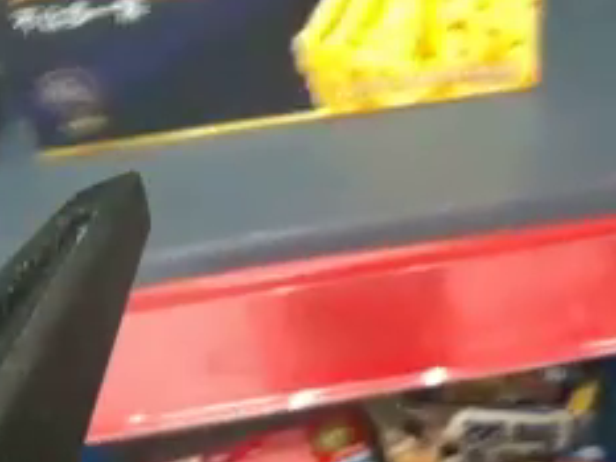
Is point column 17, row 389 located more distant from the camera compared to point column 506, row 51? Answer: no
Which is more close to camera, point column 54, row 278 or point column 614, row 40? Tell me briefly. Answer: The nearer one is point column 54, row 278.
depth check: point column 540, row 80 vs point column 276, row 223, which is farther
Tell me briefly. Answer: Farther: point column 540, row 80
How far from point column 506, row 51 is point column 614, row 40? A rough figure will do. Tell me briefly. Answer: Around 2 inches, point to point.
